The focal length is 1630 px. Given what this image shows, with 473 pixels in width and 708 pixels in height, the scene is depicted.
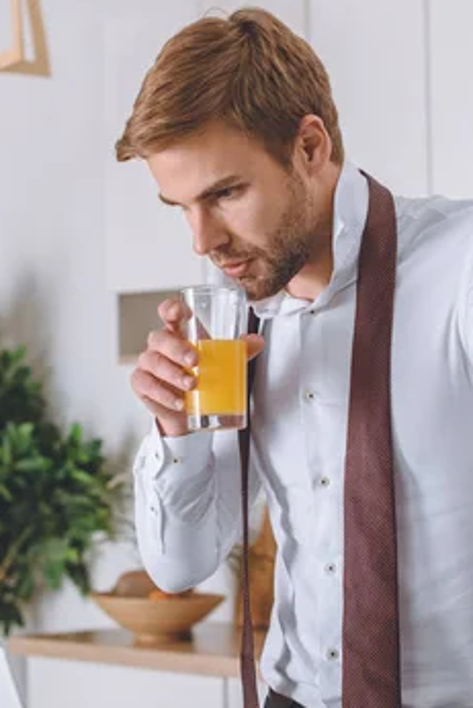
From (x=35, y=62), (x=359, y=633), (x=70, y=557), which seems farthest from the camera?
(x=70, y=557)

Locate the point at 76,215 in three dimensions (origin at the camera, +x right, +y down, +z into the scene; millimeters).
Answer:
(-472, -408, 4847)

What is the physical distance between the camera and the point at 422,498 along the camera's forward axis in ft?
6.24

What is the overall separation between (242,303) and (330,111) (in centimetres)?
40

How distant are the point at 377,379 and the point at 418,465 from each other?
11cm

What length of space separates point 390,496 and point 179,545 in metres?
0.38

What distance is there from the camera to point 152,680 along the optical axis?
387 cm

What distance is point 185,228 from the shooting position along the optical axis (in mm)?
4059

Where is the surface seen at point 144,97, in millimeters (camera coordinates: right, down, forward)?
(-109, -305, 1950)

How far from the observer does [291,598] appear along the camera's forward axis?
6.73 feet

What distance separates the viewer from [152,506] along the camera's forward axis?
2107 mm

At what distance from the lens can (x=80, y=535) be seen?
4563 millimetres

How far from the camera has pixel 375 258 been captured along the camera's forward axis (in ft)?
6.61

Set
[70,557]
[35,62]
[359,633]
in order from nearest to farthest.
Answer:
[359,633] < [35,62] < [70,557]

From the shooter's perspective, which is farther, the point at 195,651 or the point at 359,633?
the point at 195,651

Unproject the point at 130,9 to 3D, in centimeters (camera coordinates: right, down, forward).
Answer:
(-31, -99, 474)

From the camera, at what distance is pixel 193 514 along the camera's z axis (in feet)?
6.96

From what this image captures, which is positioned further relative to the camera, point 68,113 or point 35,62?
point 68,113

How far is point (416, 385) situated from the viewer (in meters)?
1.93

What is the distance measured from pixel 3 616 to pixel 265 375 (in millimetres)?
2845

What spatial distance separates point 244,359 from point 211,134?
0.92 feet

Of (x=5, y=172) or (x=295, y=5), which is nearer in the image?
(x=295, y=5)

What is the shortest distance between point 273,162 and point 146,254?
218cm
